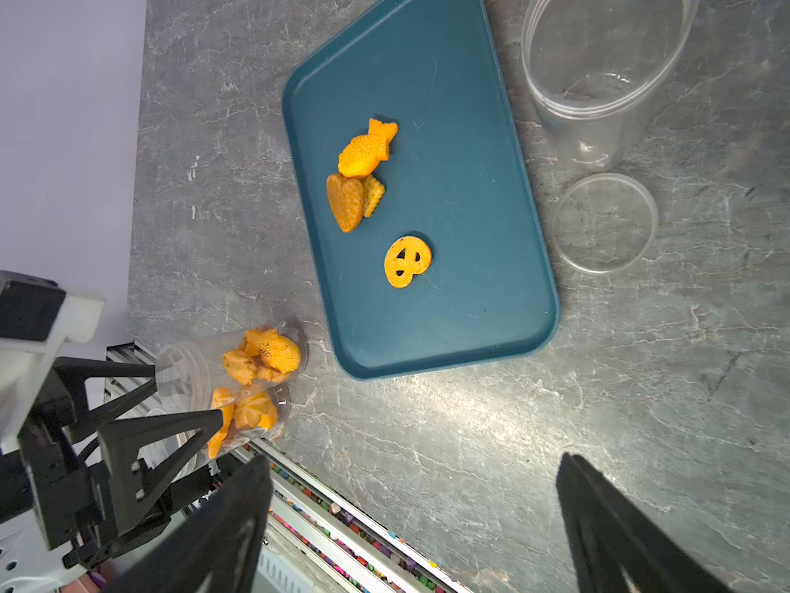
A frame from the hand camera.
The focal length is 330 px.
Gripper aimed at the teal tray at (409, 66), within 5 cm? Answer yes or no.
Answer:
no
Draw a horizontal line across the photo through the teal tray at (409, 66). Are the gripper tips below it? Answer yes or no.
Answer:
yes
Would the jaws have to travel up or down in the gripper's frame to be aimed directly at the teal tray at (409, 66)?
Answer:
up
